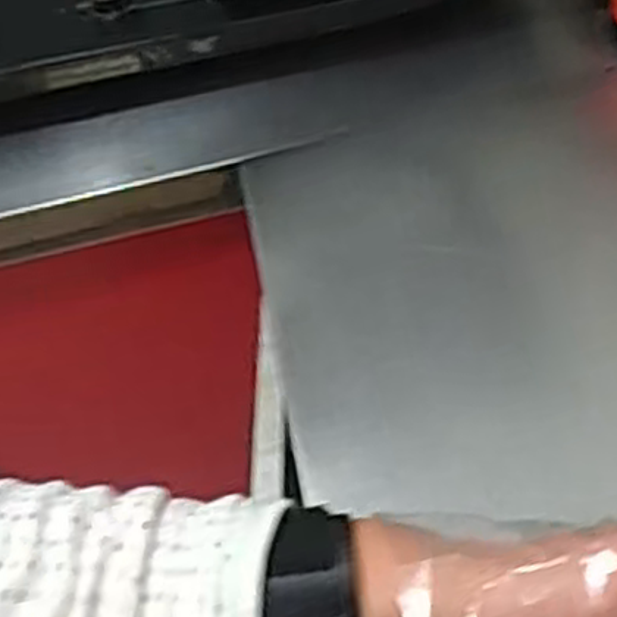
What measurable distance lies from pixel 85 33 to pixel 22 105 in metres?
0.093

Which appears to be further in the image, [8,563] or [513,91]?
[513,91]

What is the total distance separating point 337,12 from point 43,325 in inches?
17.31

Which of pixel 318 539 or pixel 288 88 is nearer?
pixel 318 539

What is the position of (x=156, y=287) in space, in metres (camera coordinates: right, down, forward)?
(-0.148, -0.024, 1.011)

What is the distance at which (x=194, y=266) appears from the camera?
0.990 meters

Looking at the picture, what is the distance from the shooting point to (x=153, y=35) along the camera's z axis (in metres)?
0.853

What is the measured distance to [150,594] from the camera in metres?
0.335

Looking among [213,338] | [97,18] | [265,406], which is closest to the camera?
[265,406]

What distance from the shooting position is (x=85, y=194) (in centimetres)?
86.5

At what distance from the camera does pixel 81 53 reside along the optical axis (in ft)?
2.772

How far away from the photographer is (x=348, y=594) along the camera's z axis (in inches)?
13.09

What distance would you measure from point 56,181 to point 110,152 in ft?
0.183

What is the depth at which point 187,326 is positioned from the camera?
40.57 inches

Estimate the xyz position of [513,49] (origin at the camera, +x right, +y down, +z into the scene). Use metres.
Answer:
(0.181, -0.230, 0.846)

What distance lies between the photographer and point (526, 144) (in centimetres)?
81.3

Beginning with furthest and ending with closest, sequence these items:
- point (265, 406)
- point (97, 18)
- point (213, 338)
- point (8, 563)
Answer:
point (213, 338) → point (97, 18) → point (265, 406) → point (8, 563)

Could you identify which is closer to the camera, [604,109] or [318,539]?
[318,539]

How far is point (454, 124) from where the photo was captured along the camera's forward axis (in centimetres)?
83.0

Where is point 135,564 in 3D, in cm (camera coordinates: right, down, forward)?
(-5.3, 7.9, 33.4)

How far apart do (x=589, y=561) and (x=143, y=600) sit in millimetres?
141

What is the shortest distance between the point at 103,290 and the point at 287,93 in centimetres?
27.9

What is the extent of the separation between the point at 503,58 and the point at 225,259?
33.2 centimetres
